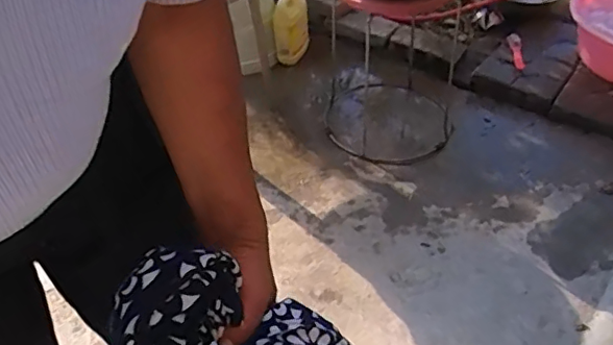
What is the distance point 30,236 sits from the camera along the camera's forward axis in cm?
49.6

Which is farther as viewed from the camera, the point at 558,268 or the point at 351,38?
the point at 351,38

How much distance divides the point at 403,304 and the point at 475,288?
155 millimetres

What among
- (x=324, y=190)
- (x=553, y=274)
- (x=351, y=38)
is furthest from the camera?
(x=351, y=38)

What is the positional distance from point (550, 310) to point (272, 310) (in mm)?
914

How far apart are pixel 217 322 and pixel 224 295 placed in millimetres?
21

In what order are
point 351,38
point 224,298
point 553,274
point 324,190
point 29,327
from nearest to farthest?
1. point 224,298
2. point 29,327
3. point 553,274
4. point 324,190
5. point 351,38

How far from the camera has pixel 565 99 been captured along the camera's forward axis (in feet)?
5.45

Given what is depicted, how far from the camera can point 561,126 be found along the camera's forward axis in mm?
1625

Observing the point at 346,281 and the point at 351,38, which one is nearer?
the point at 346,281

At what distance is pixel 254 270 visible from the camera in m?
0.48

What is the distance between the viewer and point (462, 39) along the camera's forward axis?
1.87 metres

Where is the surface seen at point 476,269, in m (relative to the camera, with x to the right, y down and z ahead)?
(0.366, 0.207, 1.229)

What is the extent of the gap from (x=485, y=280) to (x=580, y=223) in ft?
1.06

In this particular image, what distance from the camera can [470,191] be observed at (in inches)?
57.51

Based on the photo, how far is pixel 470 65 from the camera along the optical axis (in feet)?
5.91

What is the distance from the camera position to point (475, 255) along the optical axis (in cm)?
127.0

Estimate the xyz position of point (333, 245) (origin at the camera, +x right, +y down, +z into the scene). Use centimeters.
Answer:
(6.3, 16.9, 134.2)

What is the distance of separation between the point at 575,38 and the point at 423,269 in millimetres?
966

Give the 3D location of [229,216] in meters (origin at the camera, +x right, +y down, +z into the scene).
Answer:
(-0.062, 0.036, 0.479)

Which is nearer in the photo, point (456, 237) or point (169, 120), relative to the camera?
point (169, 120)

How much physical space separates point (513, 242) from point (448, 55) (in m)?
0.66

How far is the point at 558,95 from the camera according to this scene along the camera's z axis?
1646mm
